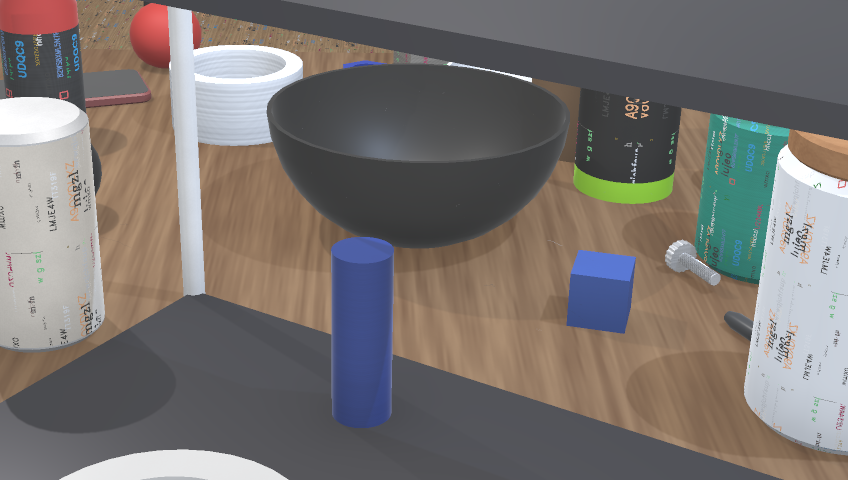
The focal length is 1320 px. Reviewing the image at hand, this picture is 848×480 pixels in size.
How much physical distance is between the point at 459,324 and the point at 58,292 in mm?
217

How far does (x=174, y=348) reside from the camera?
694 mm

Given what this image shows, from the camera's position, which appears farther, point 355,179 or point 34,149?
point 355,179

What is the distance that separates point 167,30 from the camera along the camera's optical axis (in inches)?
44.02

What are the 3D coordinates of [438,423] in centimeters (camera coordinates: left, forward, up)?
(-0.7, 63.4, -8.8)

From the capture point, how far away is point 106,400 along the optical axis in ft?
2.118

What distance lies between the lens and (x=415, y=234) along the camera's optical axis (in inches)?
31.08

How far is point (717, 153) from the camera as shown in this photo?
78.0 centimetres

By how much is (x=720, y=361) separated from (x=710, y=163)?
5.44 inches

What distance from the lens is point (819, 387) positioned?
0.614 meters

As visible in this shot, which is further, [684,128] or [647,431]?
[684,128]

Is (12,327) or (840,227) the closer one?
(840,227)

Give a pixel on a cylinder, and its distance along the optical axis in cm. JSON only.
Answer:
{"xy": [362, 331], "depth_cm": 60.7}

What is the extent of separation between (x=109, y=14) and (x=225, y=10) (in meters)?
4.258

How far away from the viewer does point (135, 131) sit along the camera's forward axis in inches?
39.66

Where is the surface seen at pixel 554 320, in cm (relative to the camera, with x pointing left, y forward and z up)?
(-7.4, 74.6, -4.5)

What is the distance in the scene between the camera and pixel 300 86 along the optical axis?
0.877m

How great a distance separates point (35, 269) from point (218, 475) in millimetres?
218
